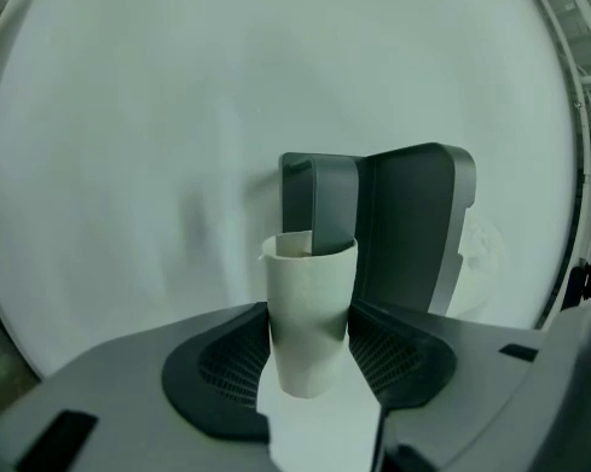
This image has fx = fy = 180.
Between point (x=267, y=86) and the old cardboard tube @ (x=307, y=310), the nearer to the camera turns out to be the old cardboard tube @ (x=307, y=310).
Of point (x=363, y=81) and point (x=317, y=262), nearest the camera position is point (x=317, y=262).
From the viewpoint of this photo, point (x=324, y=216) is 7.2 cm away.
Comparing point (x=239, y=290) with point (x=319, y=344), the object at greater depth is point (x=239, y=290).
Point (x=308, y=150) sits 13.6 cm from the camera.
